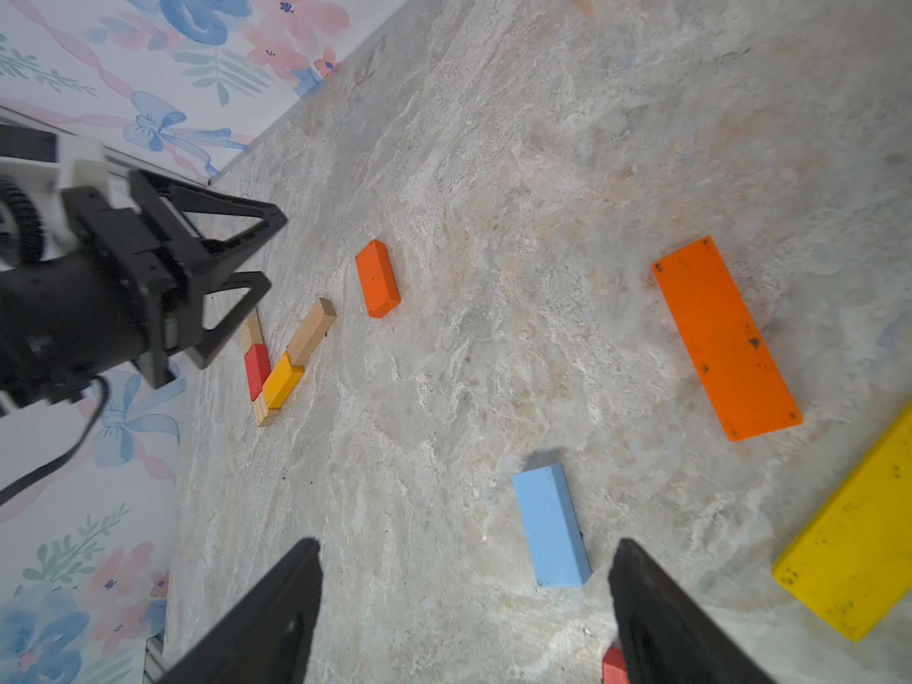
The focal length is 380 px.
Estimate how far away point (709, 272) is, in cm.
19.0
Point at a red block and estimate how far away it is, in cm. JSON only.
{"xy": [258, 370], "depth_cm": 45.2}
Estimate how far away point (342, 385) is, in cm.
37.8
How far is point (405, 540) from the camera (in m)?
0.308
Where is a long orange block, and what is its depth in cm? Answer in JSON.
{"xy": [725, 340], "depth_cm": 18.3}
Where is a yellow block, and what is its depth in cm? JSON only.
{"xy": [907, 515], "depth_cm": 14.2}
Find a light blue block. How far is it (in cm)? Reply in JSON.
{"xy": [550, 523], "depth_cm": 22.2}
